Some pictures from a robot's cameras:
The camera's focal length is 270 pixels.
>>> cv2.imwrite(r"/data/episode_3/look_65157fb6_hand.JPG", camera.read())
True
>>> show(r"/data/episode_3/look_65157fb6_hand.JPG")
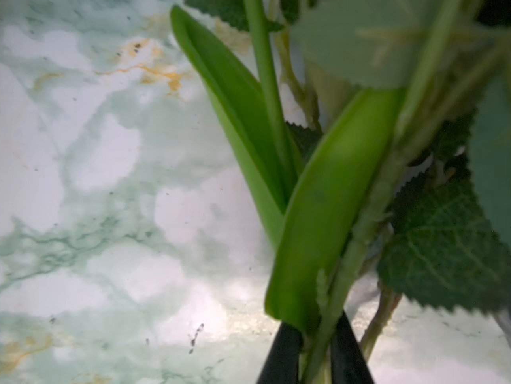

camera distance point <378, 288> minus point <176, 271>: -2.4 cm.
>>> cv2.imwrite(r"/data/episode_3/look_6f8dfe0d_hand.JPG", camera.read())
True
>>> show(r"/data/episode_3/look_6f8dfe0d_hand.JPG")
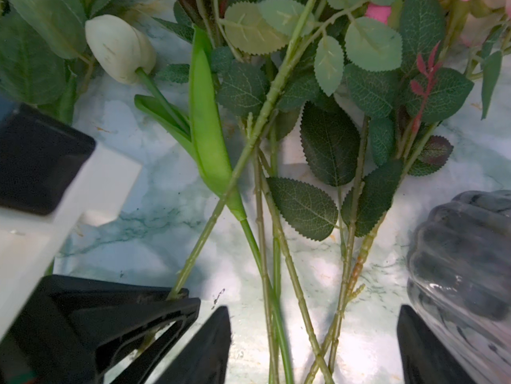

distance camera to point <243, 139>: 19.7 cm.
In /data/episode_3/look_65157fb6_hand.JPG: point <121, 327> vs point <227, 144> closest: Point <227, 144>.
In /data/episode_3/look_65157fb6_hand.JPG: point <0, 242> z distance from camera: 16.2 cm.
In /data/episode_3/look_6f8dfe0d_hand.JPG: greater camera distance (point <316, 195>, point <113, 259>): Point <113, 259>.
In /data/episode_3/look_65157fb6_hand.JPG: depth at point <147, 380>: 15.5 cm.
